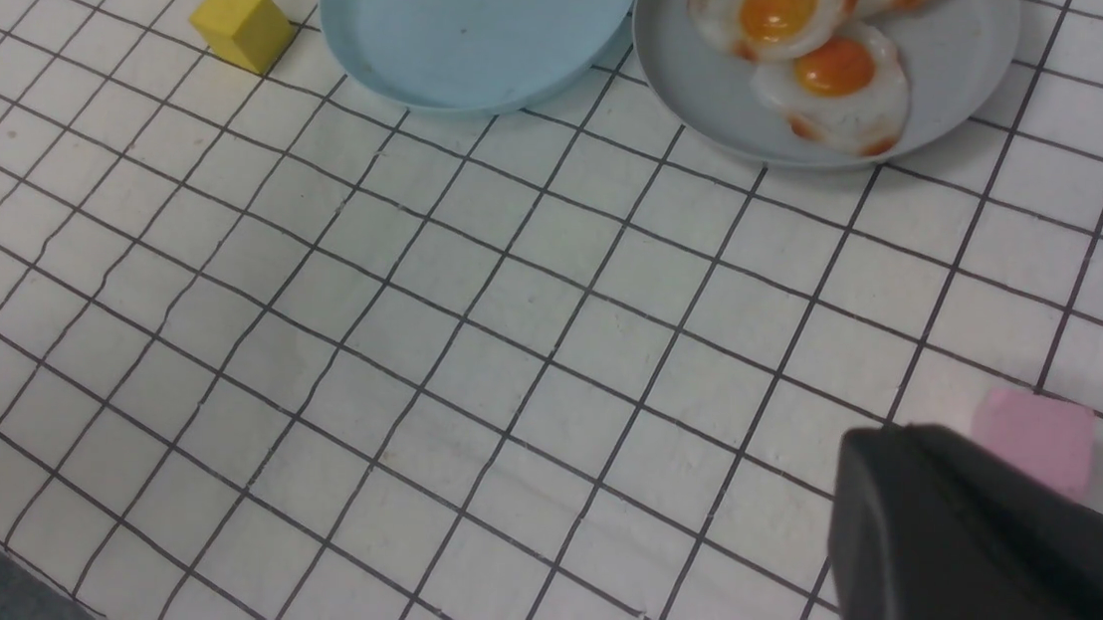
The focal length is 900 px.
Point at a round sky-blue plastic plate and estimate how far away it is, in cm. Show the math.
Location: (482, 2)
Endpoints: (319, 10), (631, 10)
Size in pixels = 631 - 319 = 312 px
Actual size: about 18.3 cm
Distance from the camera = focal length * actual size / size in pixels = 900 * 18.3 / 312 = 52.8 cm
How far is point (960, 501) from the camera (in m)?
0.093
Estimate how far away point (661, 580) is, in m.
0.372
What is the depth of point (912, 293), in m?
0.405
